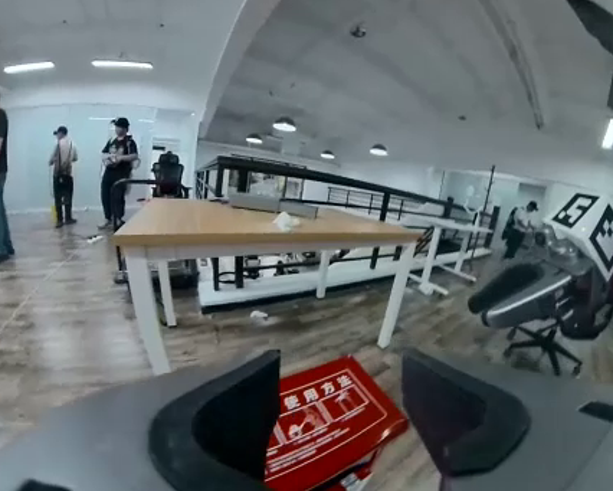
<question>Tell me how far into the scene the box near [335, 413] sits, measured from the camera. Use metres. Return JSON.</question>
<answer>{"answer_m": 0.33}</answer>
